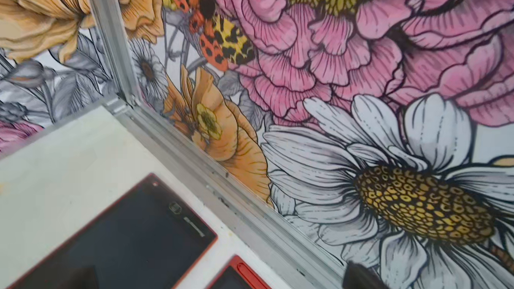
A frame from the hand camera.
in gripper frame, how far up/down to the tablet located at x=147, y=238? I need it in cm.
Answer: 19.5 cm down
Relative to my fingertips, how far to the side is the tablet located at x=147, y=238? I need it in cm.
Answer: 10.3 cm left
